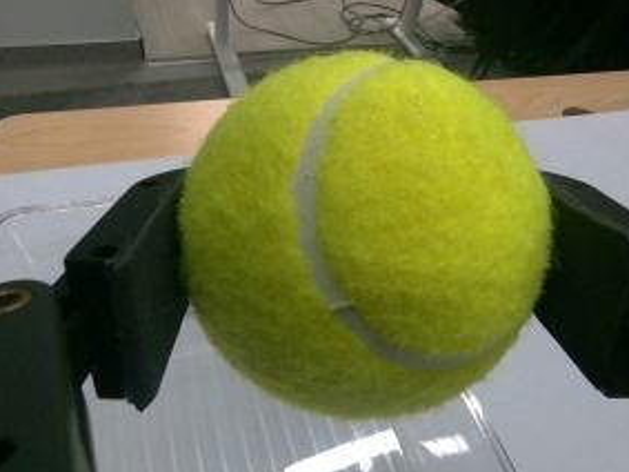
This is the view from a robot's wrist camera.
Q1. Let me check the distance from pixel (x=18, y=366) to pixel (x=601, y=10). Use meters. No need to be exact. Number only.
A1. 1.74

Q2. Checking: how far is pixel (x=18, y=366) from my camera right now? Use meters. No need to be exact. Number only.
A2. 0.06

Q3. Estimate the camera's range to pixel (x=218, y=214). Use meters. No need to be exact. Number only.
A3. 0.08

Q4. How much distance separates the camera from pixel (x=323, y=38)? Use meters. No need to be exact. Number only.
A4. 2.02

